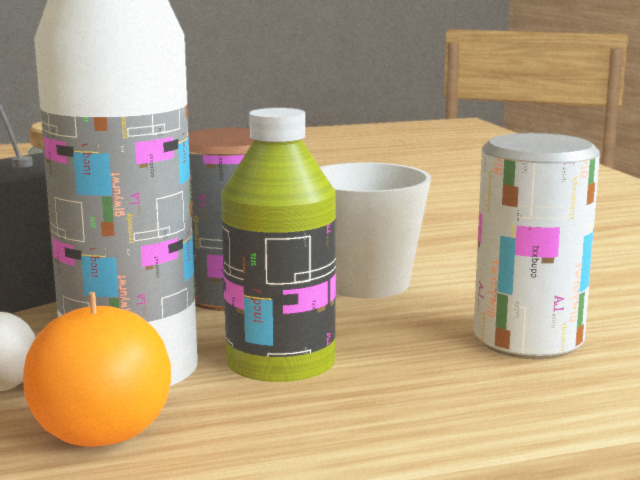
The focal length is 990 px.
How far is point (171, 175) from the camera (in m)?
0.514
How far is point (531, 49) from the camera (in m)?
2.331
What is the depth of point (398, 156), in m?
1.117
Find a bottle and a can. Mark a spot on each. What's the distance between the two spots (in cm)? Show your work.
Bottle: at (279, 255), depth ≈ 52.5 cm
Can: at (535, 243), depth ≈ 55.1 cm
Gap in the image plane ≈ 14.2 cm
Depth gap = 55.1 - 52.5 = 2.6 cm
Straight-line distance = sqrt(gap in the image plane^2 + depth gap^2) = sqrt(14.2^2 + 2.6^2) = 14.4 cm
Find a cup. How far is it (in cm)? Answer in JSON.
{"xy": [376, 226], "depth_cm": 65.0}
